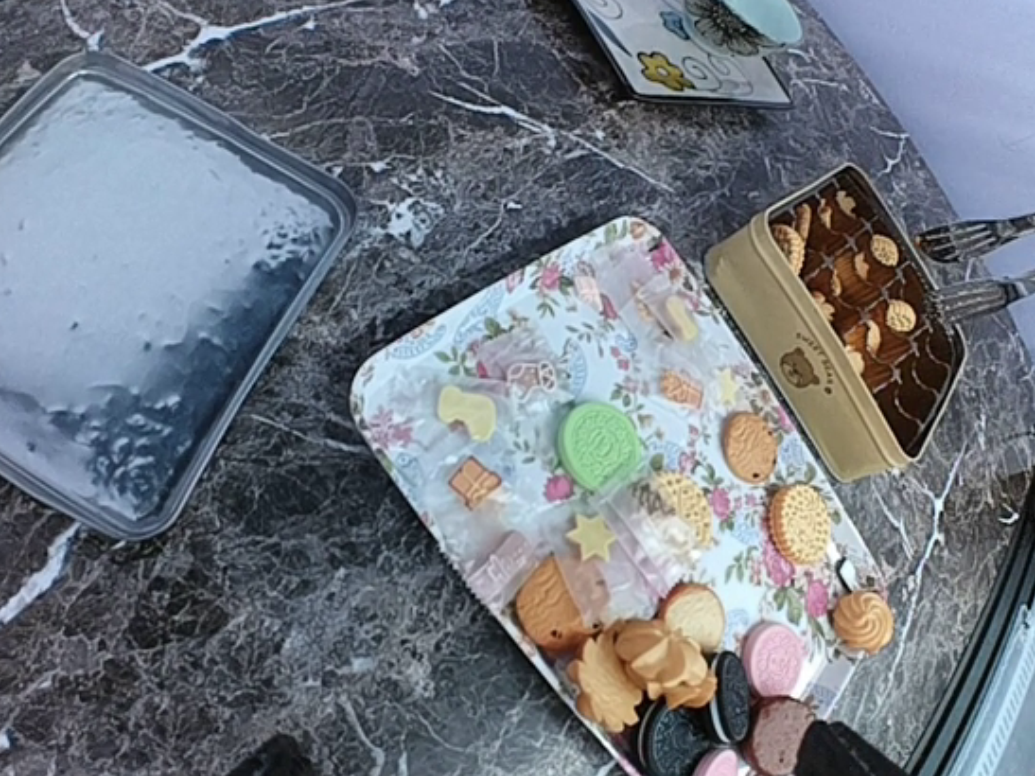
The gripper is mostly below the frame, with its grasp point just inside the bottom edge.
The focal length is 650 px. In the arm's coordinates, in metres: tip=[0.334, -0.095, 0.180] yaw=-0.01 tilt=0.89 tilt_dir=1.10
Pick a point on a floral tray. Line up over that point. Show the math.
Floral tray: pixel (606, 343)
Going straight down, the gripper lands at: (353, 697)
Error right in the image ~ 0.117 m
Error up in the image ~ 0.173 m
Image right, in the arm's axes = (cos(yaw), sin(yaw)) = (cos(-0.01), sin(-0.01)) = (1.000, -0.010)
Image up, in the arm's axes = (-sin(yaw), cos(yaw)) = (0.010, 1.000)
Move = error right * image right + error up * image up = 0.117 * (1.000, -0.010) + 0.173 * (0.010, 1.000) = (0.119, 0.172) m
Target = tip + move = (0.334, -0.095) + (0.119, 0.172) = (0.453, 0.077) m
Distance to move = sqrt(0.119**2 + 0.172**2) = 0.209 m
Already lined up (within 0.02 m)? 0.209 >= 0.02, so no
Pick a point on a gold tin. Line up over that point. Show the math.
Gold tin: pixel (871, 428)
Going straight down, the gripper lands at: (353, 697)
Error right in the image ~ 0.280 m
Error up in the image ~ 0.138 m
Image right, in the arm's axes = (cos(yaw), sin(yaw)) = (cos(-0.01), sin(-0.01)) = (1.000, -0.010)
Image up, in the arm's axes = (-sin(yaw), cos(yaw)) = (0.010, 1.000)
Move = error right * image right + error up * image up = 0.280 * (1.000, -0.010) + 0.138 * (0.010, 1.000) = (0.281, 0.135) m
Target = tip + move = (0.334, -0.095) + (0.281, 0.135) = (0.615, 0.040) m
Distance to move = sqrt(0.281**2 + 0.135**2) = 0.312 m
Already lined up (within 0.02 m)? 0.312 >= 0.02, so no
